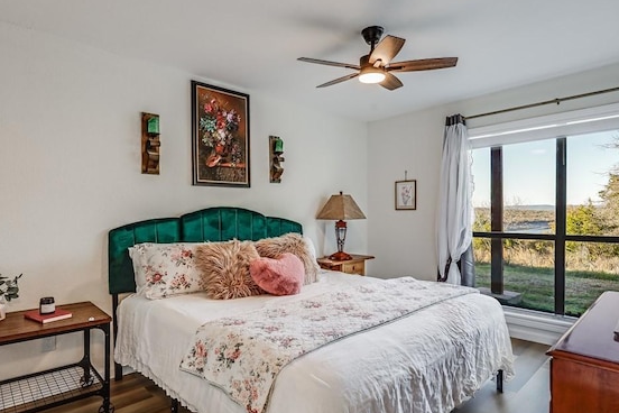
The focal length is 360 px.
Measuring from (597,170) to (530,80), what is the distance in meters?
1.02

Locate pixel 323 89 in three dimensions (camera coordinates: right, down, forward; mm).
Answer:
(133, -1169, 3675)

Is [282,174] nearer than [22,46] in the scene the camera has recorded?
No

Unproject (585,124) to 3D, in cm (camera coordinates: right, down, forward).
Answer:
(248, -74, 339)

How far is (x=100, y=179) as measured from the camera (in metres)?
2.70

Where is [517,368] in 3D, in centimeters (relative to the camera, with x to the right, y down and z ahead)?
(169, 132, 299)

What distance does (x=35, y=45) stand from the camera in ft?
7.98

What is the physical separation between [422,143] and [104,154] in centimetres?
343

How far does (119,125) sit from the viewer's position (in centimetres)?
282

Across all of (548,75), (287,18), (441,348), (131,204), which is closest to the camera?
(441,348)

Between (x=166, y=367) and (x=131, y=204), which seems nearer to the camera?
(x=166, y=367)

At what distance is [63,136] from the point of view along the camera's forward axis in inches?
99.9

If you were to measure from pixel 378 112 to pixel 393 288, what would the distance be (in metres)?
2.62

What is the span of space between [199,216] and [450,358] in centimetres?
227

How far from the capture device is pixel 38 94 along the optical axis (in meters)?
2.44

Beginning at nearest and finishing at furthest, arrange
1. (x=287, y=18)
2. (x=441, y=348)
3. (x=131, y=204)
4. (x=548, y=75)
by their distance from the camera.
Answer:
(x=441, y=348), (x=287, y=18), (x=131, y=204), (x=548, y=75)

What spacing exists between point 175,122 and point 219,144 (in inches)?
17.2

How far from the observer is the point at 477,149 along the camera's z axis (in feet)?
13.7

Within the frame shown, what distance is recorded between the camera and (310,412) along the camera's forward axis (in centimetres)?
129

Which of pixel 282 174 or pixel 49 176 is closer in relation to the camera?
pixel 49 176

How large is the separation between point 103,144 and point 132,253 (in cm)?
87

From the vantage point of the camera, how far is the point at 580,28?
261 centimetres

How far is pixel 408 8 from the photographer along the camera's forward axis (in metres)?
2.27
